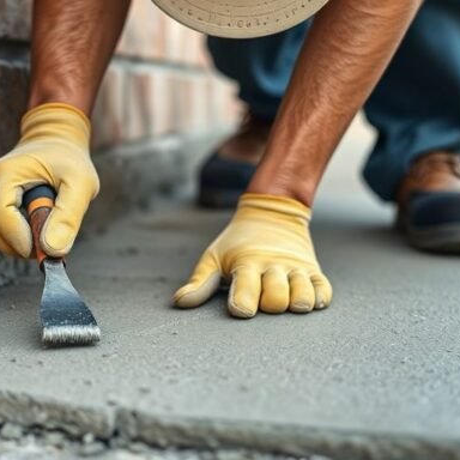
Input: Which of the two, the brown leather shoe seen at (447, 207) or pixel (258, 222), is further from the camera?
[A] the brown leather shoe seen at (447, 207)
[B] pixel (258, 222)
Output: A
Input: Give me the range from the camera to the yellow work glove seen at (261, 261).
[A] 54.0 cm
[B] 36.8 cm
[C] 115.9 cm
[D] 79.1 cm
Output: C
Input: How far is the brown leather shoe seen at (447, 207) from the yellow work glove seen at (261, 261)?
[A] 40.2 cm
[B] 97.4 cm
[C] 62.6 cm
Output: A
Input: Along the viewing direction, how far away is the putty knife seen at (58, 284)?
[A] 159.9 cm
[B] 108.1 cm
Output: B
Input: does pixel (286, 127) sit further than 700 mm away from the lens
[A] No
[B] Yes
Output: B
